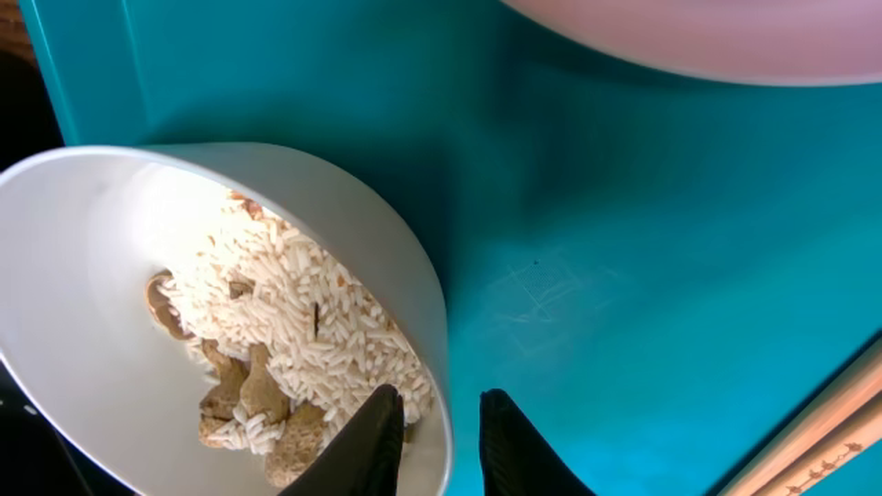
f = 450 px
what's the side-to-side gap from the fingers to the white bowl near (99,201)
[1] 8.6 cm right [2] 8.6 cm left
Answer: 2
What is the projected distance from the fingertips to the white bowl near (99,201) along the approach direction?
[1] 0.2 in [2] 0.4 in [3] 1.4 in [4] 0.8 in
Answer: 3
